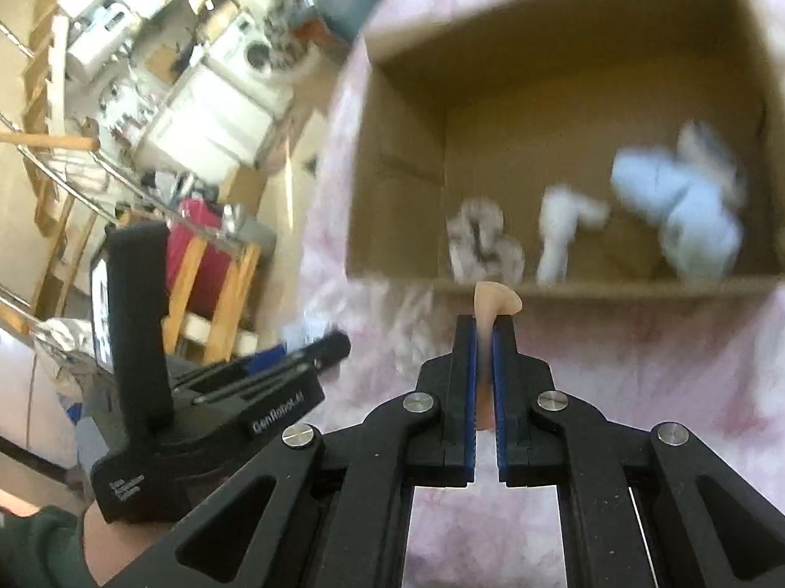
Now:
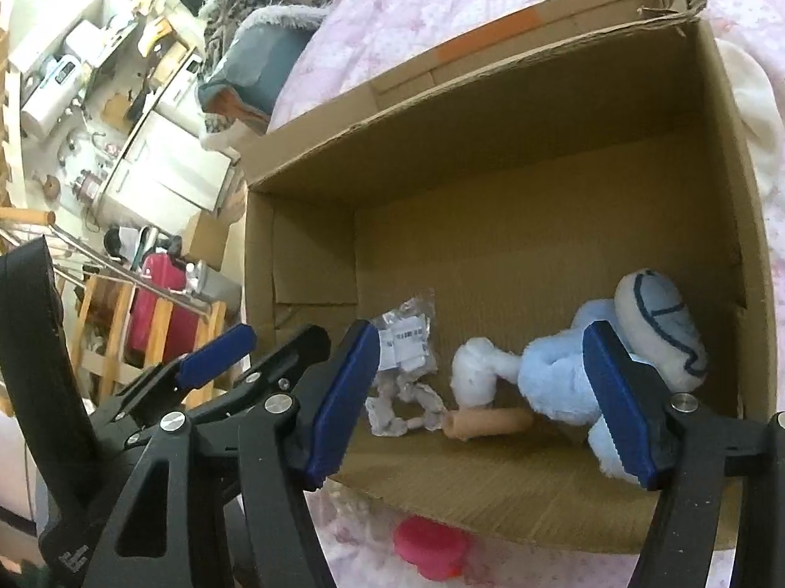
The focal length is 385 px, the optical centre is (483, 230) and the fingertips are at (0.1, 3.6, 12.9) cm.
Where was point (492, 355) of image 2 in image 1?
[574, 196]
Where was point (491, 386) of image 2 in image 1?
[574, 220]
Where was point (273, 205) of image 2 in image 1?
[391, 78]
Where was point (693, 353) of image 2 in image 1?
[739, 169]
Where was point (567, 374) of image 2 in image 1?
[652, 169]
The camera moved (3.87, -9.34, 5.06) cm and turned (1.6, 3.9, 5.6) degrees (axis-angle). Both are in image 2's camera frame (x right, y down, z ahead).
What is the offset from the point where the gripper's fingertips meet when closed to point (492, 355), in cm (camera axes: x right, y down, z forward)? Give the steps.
In image 1: (574, 196)
Lens distortion: small
With the camera's turn undone = (574, 196) rotated by (-1.6, -3.9, -5.6) degrees = (543, 200)
Shift in y = 200 − 355 = -155 px
Pixels from centre = 200 − 230 = -30 px
Depth = (focal length × move down − pixels from centre × move ahead) ÷ shift = (385 × (-9.34) − (-30) × 5.06) ÷ (-155) = (-3595.9 − (-151.8)) ÷ (-155) = -3444.1 ÷ (-155) = 22.2 cm
Right of the camera ≈ 0.5 cm
Down from the camera ≈ 7.5 cm
From the fingertips = (right, down, depth) − fingertips = (0.5, 7.5, 22.2) − (0.1, 3.6, 12.9) = (0.4, 3.9, 9.3) cm
Between the fingers? no
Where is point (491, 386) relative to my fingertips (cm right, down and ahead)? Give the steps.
In image 1: (574, 220)
Lens distortion: small
With the camera's turn undone = (574, 220) rotated by (-1.6, -3.9, -5.6) degrees = (546, 223)
Shift in y = 223 − 386 = -163 px
Pixels from centre = 223 − 230 = -7 px
Depth = (focal length × move down − pixels from centre × move ahead) ÷ shift = (385 × (-9.34) − (-7) × 5.06) ÷ (-163) = (-3595.9 − (-35.42)) ÷ (-163) = -3560.48 ÷ (-163) = 21.8 cm
Right of the camera ≈ 0.4 cm
Down from the camera ≈ 9.4 cm
From the fingertips = (right, down, depth) − fingertips = (0.4, 9.4, 21.8) − (0.1, 3.6, 12.9) = (0.3, 5.8, 8.9) cm
Between the fingers? no
